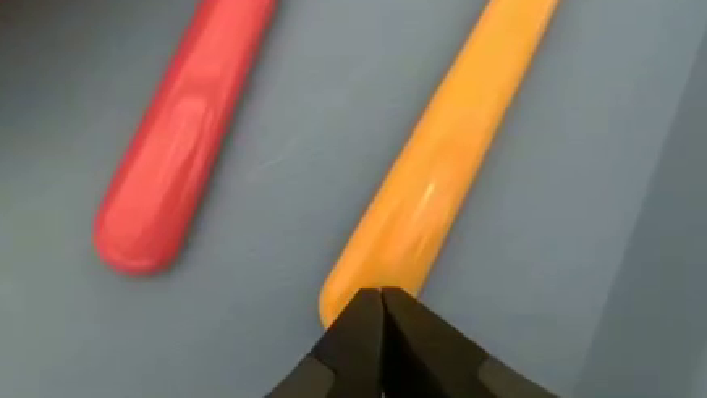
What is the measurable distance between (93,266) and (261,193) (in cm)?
3.7

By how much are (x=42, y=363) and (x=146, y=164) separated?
0.05 m

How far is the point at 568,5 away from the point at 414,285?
72 millimetres

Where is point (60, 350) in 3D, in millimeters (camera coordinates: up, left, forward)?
(-31, 59, 101)

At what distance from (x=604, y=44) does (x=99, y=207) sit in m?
0.12

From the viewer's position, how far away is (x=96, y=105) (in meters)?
0.10

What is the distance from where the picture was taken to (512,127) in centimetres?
11.7

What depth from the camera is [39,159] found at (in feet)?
0.34

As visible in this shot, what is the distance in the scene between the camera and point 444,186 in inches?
4.19

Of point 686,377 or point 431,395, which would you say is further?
point 686,377

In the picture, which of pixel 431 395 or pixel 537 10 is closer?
pixel 431 395

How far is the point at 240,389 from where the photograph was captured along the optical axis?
0.10m

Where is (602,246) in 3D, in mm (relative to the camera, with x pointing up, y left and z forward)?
(-10, -54, 115)

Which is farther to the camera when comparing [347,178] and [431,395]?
[347,178]

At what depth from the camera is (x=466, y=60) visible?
0.367 ft

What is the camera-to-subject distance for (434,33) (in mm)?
116

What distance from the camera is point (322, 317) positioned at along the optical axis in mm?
105

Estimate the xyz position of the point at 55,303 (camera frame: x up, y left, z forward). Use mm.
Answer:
(-21, 60, 101)

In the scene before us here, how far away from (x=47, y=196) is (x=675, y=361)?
133 millimetres

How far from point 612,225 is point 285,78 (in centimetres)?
7.7

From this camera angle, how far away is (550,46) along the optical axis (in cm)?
11.9
